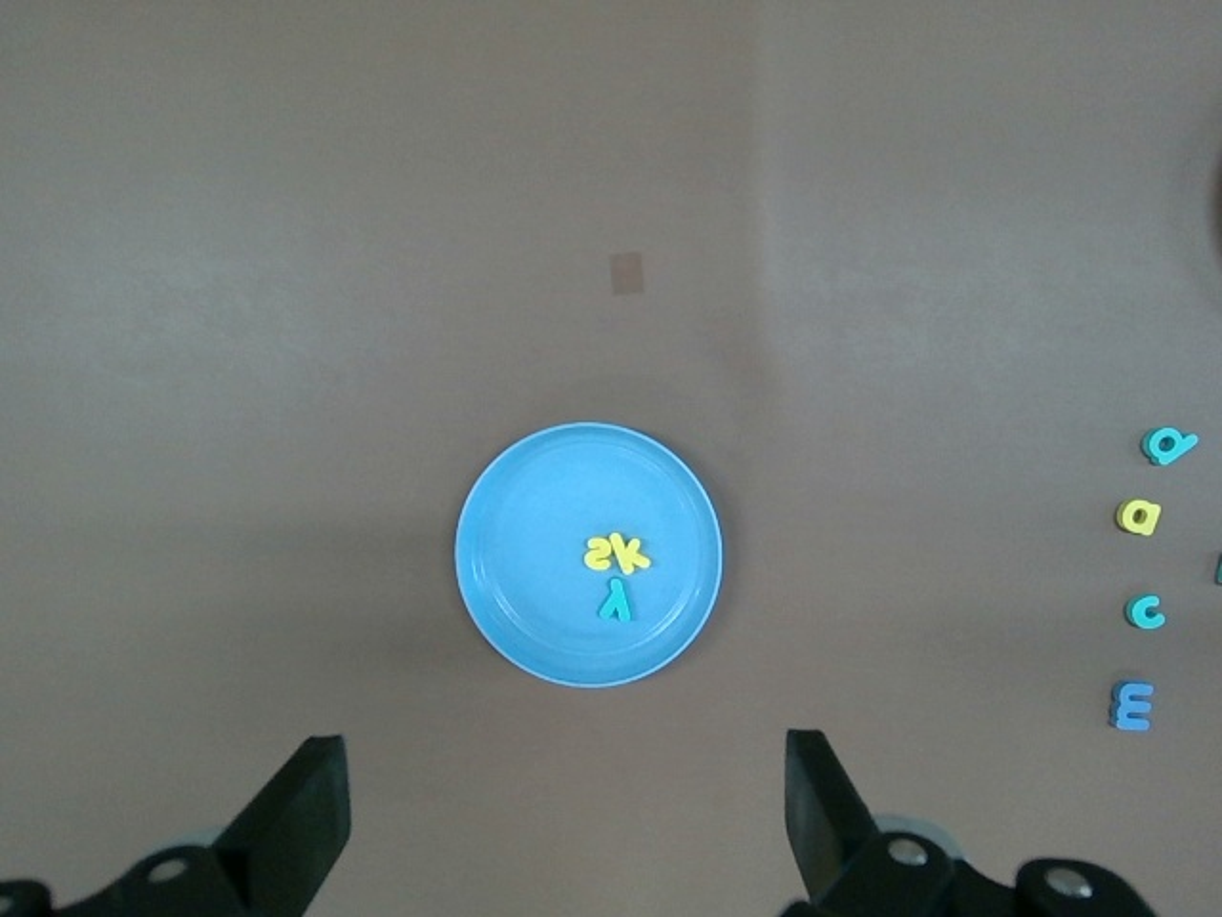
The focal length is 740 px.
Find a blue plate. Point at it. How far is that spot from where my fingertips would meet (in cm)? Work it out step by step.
Where the fingertips would meet: at (570, 746), depth ≈ 16.4 cm
Blue plate: at (537, 574), depth ≈ 56.8 cm
Ahead = object depth - fingertip depth = 56.8 - 16.4 = 40.4 cm
Right of the fingertips ≈ -5.1 cm
Down from the fingertips ≈ 2.0 cm
Straight-line distance = √(ahead² + right² + down²) = √(40.4² + (-5.1)² + 2.0²) = 40.8 cm
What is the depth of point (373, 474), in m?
0.575
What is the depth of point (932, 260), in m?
0.537
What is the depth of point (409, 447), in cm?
57.1
